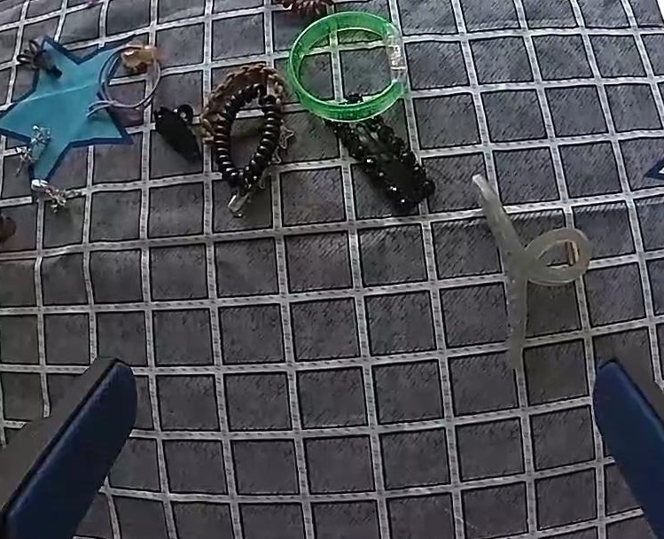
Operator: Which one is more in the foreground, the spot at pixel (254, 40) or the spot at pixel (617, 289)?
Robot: spot at pixel (617, 289)
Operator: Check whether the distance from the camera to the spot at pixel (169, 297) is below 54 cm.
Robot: yes
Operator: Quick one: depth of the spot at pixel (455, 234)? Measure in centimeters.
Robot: 31.3
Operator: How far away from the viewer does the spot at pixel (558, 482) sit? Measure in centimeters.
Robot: 28.6
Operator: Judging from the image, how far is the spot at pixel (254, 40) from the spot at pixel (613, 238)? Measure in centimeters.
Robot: 26.7
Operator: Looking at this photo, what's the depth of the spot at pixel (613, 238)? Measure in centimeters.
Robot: 30.0
